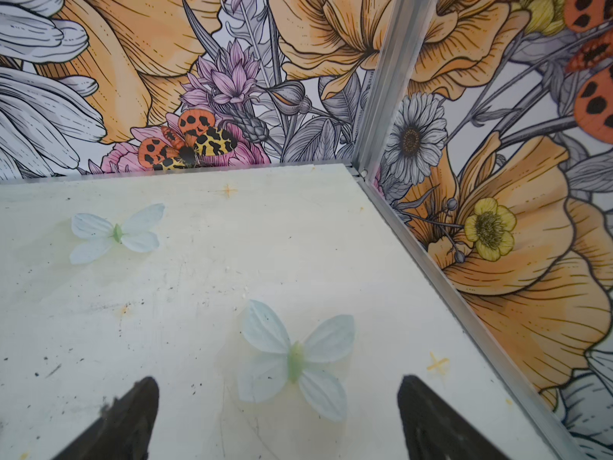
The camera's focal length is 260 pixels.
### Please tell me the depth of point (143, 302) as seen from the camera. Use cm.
About 23 cm

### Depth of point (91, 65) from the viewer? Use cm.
About 30 cm

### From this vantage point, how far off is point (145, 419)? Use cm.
About 8 cm

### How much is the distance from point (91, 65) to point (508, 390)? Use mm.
About 538 mm

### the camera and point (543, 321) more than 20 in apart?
No

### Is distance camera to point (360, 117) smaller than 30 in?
Yes

